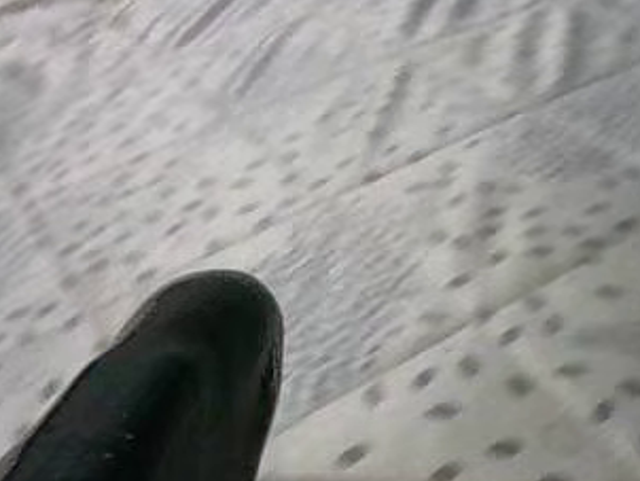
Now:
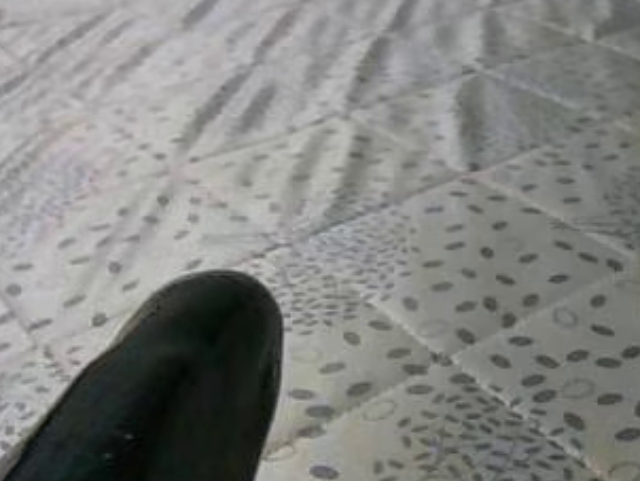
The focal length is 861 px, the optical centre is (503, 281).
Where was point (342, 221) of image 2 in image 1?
[574, 89]
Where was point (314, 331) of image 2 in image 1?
[572, 180]
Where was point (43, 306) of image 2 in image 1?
[318, 168]
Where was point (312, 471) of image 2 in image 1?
[598, 291]
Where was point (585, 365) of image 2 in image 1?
out of view
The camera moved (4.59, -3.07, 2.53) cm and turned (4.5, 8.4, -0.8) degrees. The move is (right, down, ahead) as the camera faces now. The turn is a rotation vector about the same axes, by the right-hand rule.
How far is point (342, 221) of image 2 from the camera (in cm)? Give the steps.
Match in image 1: (574, 89)
Lens distortion: small
With the camera's turn undone = (574, 89) rotated by (-4.5, -8.4, 0.8) degrees = (450, 159)
Parallax in x = 450 - 342 = 108 px
Pixels from centre = 450 - 503 = -53 px
Depth = (focal length × move right - pixels from centre × move ahead) / parallax = (861 × 4.59 - (-53) × 2.53) / 108 = (3951.99 - (-134.09)) / 108 = 4086.08 / 108 = 37.8 cm
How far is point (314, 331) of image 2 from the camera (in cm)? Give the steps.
Match in image 1: (572, 180)
Lens distortion: small
With the camera's turn undone = (572, 180) rotated by (-4.5, -8.4, 0.8) degrees = (446, 248)
Parallax in x = 446 - 314 = 132 px
Pixels from centre = 446 - 503 = -57 px
Depth = (focal length × move right - pixels from centre × move ahead) / parallax = (861 × 4.59 - (-57) × 2.53) / 132 = (3951.99 - (-144.21)) / 132 = 4096.2 / 132 = 31.0 cm
